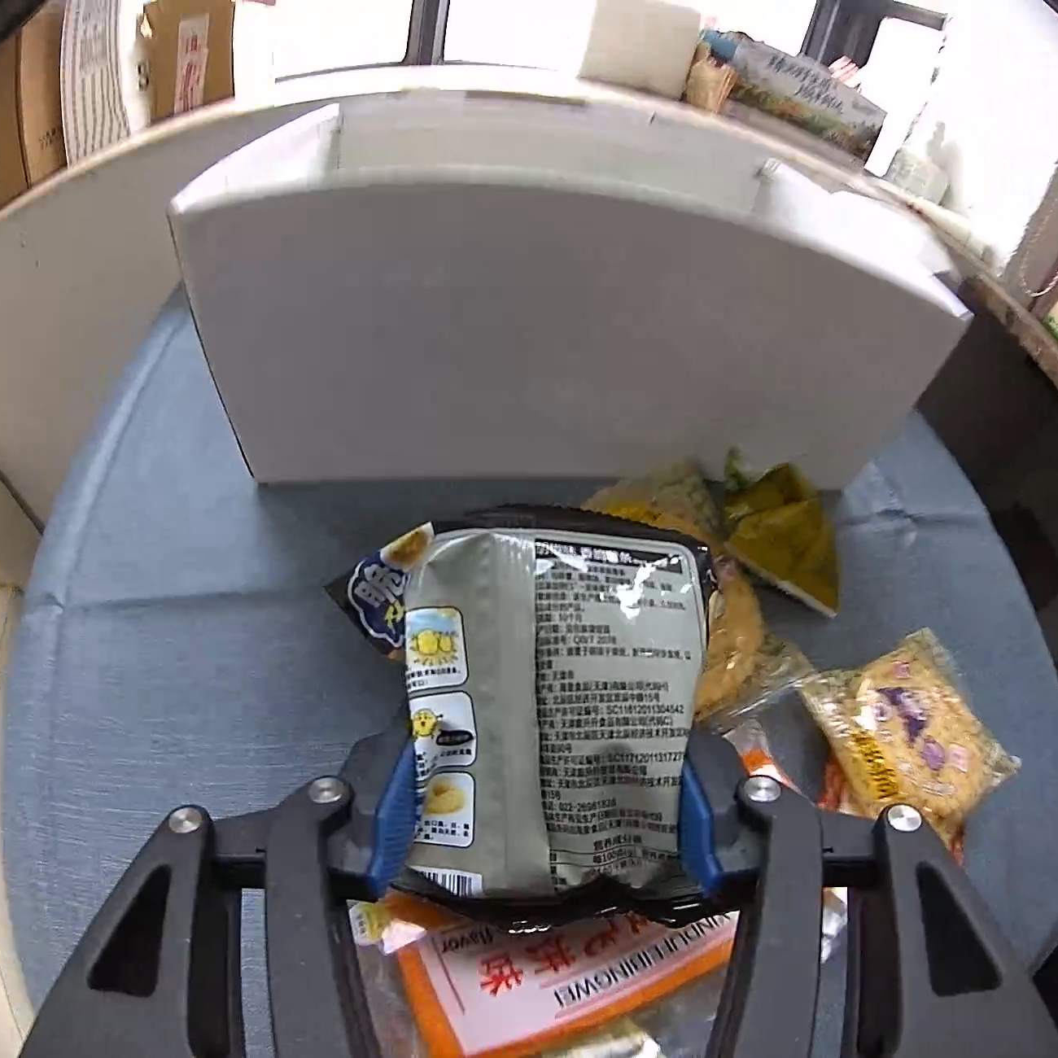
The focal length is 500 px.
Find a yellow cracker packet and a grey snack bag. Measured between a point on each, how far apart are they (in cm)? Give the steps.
Yellow cracker packet: pixel (900, 725), depth ≈ 13.7 cm
Grey snack bag: pixel (552, 648), depth ≈ 8.7 cm
Gap across the image ≈ 13.1 cm
Depth gap = 13.7 - 8.7 = 5.0 cm
Total distance = √(gap across the image² + depth gap²) = √(13.1² + 5.0²) = 14.0 cm
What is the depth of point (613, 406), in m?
0.171
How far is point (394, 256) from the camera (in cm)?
11.2
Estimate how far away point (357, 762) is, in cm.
8.5
